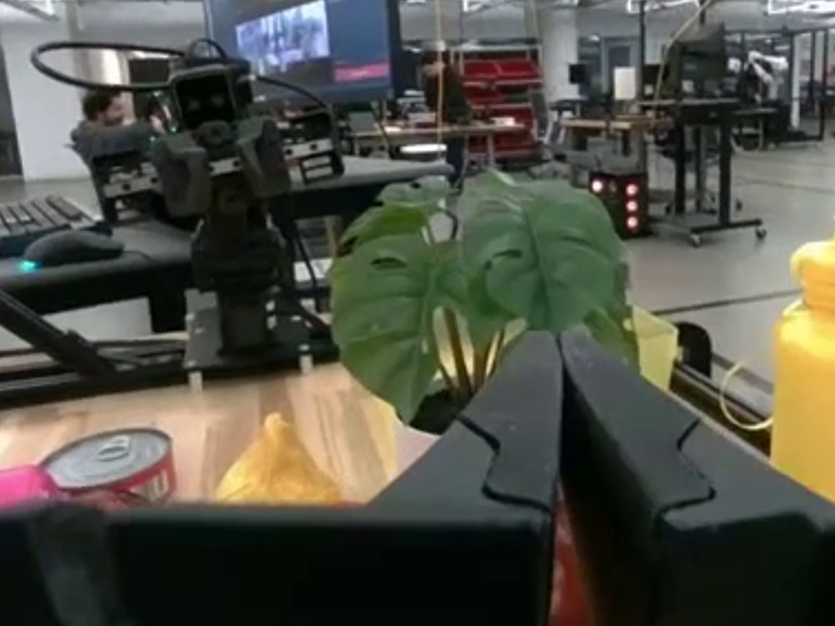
<question>how much do we shift the wrist sideways to center the fingers on the plant
Roughly is fine.</question>
<answer>1 cm to the left</answer>
<question>How far does the TCP still need to travel forward to reach the level of the plant? Roughly is fine.</question>
<answer>about 22 cm</answer>
